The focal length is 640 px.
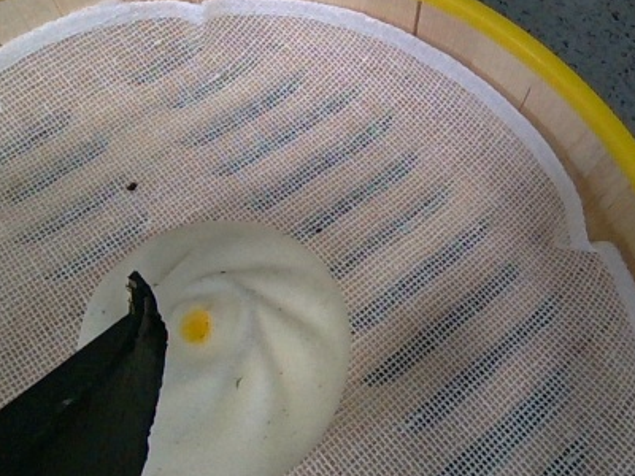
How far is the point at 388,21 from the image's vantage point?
0.168 m

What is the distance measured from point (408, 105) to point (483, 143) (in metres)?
0.024

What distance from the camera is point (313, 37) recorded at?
0.176 m

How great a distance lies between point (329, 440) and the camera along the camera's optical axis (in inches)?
5.81

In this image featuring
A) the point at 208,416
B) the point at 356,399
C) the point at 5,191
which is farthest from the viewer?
the point at 5,191

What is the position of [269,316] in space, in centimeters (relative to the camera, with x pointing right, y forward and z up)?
(-0.9, 12.5, -1.5)

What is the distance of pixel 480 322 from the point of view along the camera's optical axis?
0.157 m

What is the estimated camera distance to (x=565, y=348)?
0.497 ft

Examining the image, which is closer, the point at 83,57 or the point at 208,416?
the point at 208,416

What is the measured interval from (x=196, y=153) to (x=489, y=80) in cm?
8.2

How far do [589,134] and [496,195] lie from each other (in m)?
0.033

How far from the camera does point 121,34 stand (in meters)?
0.175

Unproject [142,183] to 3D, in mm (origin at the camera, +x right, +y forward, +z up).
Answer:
(-47, 174, 15)

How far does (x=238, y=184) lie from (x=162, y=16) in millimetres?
52

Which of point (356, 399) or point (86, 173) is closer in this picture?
point (356, 399)

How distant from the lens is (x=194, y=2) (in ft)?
0.569

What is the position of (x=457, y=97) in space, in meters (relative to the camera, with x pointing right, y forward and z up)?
(0.038, 0.168, 0.038)

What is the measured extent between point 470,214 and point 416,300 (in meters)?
0.028

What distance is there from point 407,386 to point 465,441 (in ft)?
0.059

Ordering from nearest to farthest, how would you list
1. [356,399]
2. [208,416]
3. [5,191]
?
[208,416] < [356,399] < [5,191]

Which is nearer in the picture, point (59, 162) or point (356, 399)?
point (356, 399)

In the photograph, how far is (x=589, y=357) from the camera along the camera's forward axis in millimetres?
148

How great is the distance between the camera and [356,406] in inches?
5.92
